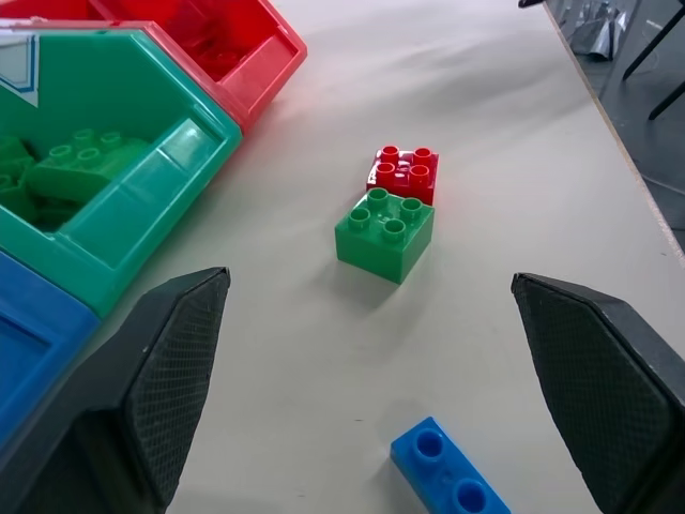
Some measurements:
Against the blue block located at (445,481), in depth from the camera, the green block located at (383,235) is farther.
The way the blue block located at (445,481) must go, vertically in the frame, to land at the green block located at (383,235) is up.
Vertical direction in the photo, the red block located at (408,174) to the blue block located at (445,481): down.
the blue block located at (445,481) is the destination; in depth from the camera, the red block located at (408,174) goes closer
